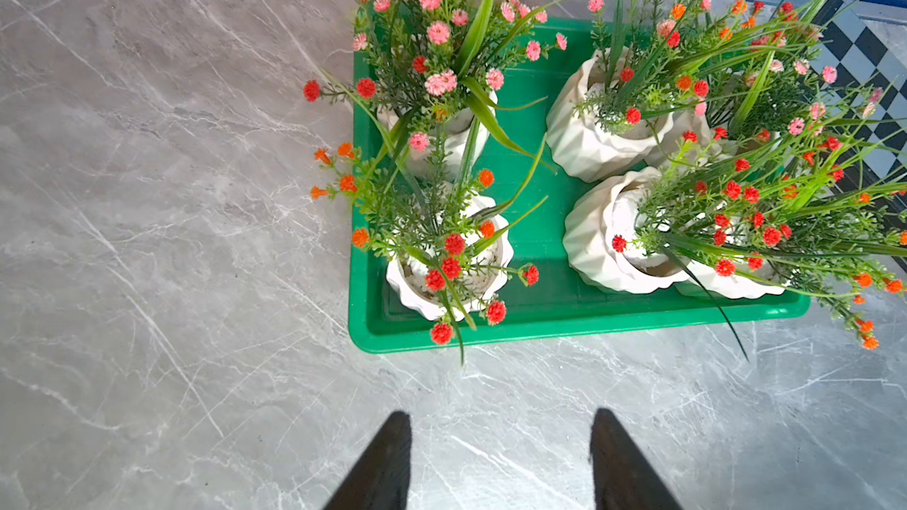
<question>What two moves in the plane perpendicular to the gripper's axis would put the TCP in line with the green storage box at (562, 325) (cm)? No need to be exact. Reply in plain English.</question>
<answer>Go 4 cm to the right and 11 cm down.</answer>
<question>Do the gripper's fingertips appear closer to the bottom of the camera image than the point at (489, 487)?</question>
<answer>No.</answer>
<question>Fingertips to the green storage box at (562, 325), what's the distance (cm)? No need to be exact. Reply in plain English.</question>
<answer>My estimate: 20 cm.</answer>
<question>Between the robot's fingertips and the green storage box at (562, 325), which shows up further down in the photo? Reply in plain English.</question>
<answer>The robot's fingertips are further down in the photo.</answer>
